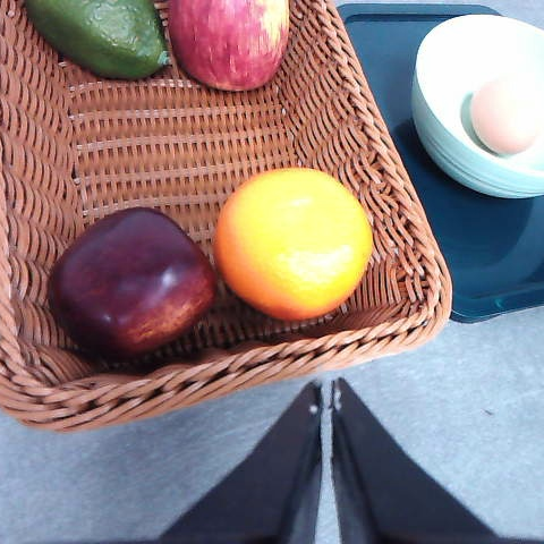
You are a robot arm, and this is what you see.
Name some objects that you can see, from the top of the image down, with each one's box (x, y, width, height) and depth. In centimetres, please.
- green avocado: [25, 0, 143, 79]; 28.6 cm
- red apple: [169, 0, 120, 91]; 29.0 cm
- brown egg: [470, 75, 73, 79]; 36.0 cm
- orange fruit: [214, 168, 159, 152]; 22.8 cm
- red apple: [49, 207, 167, 151]; 20.6 cm

